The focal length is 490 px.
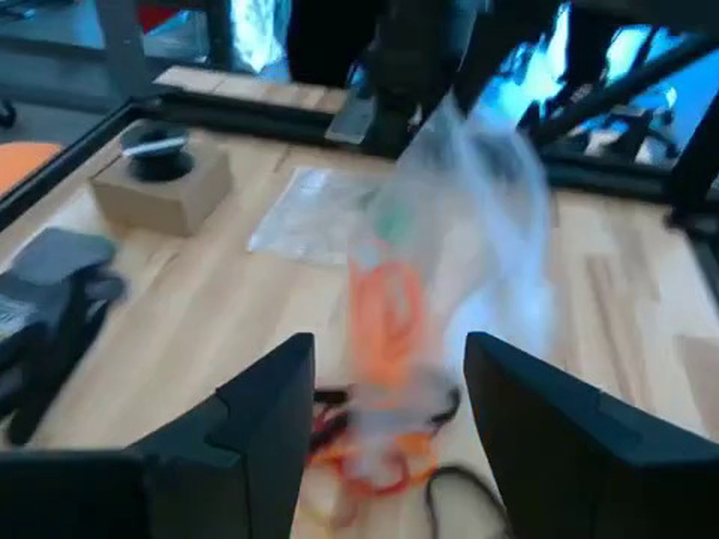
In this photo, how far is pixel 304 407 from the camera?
3.54 inches

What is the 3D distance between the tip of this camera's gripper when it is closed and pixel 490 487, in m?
0.274

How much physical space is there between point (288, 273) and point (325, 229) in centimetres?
7.7

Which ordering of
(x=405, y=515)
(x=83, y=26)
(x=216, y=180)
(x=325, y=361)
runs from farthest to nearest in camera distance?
(x=83, y=26) > (x=216, y=180) > (x=325, y=361) > (x=405, y=515)

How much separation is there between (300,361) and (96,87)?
213.5cm

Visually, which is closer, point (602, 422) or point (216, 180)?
point (602, 422)

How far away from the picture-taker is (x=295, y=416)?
0.082m

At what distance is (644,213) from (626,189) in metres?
0.036

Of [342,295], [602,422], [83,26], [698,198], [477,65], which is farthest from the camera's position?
[83,26]

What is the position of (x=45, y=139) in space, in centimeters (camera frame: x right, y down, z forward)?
(-142.9, -59.0, 216.9)

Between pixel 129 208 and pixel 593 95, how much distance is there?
0.517m

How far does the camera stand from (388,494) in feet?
1.075

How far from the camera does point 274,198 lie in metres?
0.569

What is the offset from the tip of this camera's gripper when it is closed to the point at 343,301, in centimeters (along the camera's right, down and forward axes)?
(-2.3, 1.0, 34.7)

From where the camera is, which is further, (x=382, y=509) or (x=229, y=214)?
(x=229, y=214)

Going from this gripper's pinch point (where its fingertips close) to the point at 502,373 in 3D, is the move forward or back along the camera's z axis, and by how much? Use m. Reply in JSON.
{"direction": "back", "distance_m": 0.024}

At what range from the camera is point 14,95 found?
1.770m

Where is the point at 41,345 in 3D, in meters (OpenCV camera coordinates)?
(-0.256, 0.061, 0.381)

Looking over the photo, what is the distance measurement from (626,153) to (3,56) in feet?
7.621

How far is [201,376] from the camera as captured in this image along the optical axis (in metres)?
0.386

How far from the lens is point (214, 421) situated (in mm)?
64

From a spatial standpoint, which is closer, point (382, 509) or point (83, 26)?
point (382, 509)

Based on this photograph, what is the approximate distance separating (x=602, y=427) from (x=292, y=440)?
0.154ft

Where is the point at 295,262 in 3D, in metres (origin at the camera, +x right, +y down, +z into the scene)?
(-0.065, -0.007, 0.490)

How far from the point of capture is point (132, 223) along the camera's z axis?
0.512 m

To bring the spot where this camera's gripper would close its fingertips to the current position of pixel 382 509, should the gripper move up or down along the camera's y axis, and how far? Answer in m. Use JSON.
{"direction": "down", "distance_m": 0.140}

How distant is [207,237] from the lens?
0.509m
